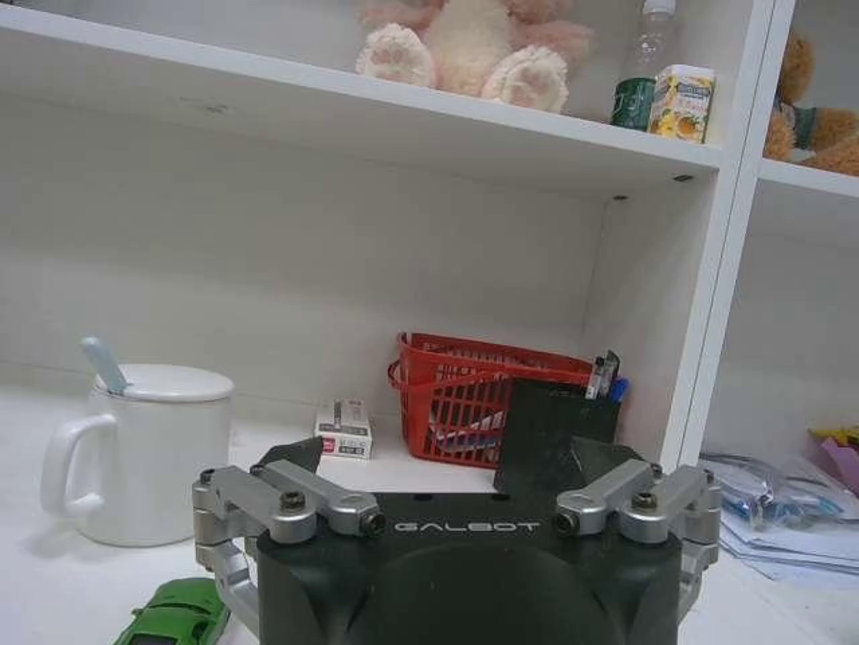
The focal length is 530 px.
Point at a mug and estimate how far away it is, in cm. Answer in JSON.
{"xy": [124, 464], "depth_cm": 30.5}
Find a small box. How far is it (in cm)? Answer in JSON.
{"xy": [344, 430], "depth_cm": 53.1}
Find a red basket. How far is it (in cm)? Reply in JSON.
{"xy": [454, 382], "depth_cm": 52.0}
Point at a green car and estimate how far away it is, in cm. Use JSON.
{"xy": [185, 612], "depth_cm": 23.1}
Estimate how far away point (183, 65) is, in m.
0.424
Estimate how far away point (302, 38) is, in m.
0.649
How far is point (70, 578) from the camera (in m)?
0.277
